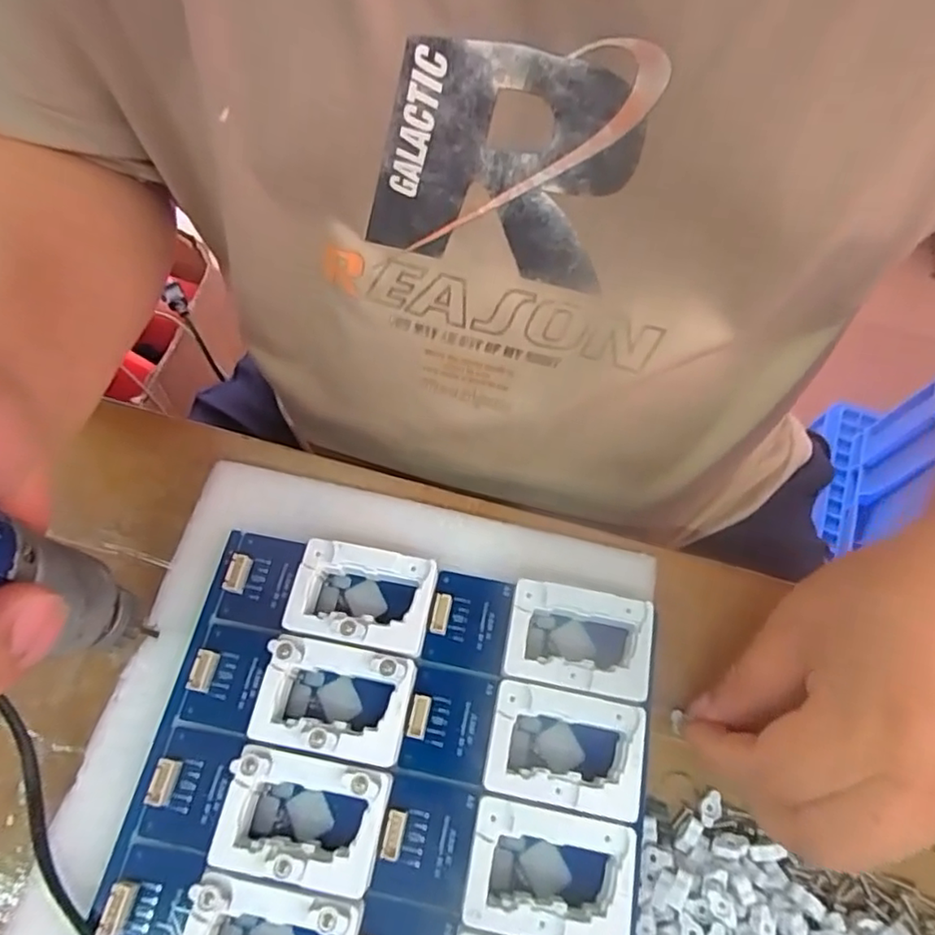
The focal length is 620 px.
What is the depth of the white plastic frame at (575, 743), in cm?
23.7
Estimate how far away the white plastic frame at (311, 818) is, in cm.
22.7
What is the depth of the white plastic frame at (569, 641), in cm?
25.5
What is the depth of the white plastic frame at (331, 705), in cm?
24.3
